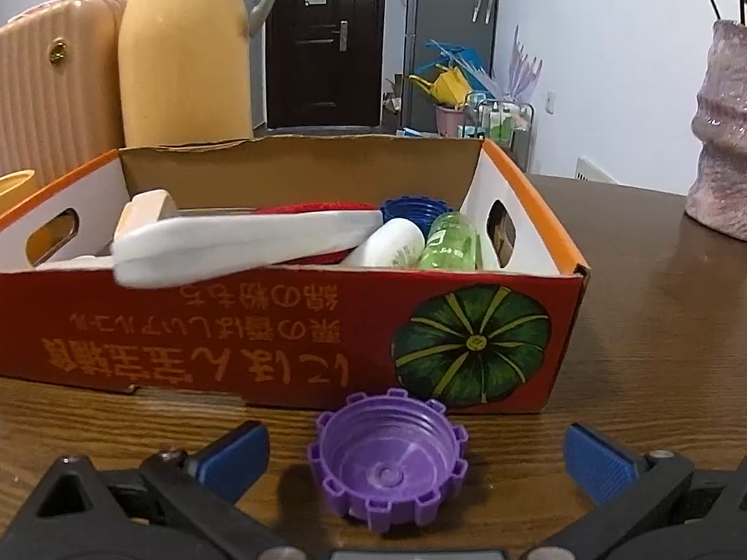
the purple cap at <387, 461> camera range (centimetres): 15.4
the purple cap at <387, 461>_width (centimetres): 5.2
